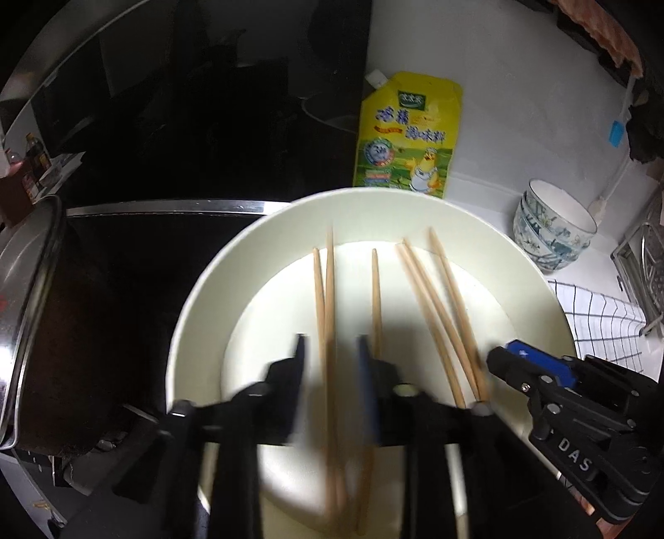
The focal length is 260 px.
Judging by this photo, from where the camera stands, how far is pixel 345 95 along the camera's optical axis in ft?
0.600

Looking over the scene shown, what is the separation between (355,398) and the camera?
16.5 cm

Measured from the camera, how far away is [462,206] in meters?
0.335

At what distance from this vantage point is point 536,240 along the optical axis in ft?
0.767

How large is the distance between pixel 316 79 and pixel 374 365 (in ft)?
0.730

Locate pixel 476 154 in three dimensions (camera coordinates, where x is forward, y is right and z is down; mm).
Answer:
(278, 198, -171)

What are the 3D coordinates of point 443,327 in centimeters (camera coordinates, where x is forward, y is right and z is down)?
(19.8, 9.5, 4.2)

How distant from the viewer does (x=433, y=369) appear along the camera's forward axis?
0.585 ft

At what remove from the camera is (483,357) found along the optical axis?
0.183 m

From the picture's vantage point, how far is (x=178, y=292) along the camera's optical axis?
223 mm

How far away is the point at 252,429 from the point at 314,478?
4.43 inches

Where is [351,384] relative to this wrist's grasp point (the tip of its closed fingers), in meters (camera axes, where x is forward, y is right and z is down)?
(0.040, 0.014, 0.041)

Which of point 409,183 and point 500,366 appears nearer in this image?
point 500,366

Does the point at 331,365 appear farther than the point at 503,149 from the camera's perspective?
No

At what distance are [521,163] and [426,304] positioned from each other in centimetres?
28.0

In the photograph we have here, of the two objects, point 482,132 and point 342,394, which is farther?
point 482,132

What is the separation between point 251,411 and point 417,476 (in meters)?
0.053

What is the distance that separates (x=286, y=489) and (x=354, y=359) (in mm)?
110

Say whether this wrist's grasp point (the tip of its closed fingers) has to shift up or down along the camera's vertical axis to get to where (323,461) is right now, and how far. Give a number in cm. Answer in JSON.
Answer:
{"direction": "down", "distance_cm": 8.8}

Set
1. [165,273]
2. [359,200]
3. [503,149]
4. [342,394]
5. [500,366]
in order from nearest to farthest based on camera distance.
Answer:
[500,366]
[342,394]
[359,200]
[165,273]
[503,149]

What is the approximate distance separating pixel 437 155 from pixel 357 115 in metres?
0.131

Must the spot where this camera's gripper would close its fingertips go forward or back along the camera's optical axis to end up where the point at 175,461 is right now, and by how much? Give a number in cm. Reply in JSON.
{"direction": "back", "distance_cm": 8.6}

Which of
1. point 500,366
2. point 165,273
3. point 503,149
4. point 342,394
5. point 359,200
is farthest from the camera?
point 503,149

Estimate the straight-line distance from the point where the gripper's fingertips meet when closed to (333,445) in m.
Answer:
0.079

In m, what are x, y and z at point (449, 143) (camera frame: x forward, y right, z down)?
(0.260, 0.146, -0.168)

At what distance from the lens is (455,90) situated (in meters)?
0.212

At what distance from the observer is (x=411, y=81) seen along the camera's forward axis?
0.216 meters
